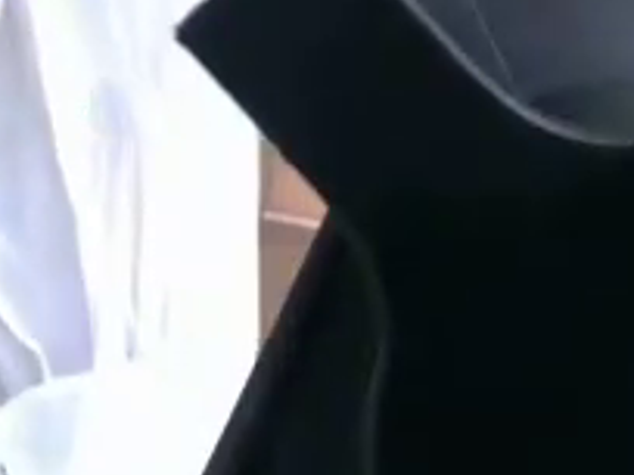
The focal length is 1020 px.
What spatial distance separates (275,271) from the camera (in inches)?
33.64

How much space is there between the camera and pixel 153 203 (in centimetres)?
48.4

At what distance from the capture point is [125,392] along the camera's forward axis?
50.2cm

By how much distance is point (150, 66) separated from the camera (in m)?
0.454

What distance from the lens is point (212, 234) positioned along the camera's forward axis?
49.0cm
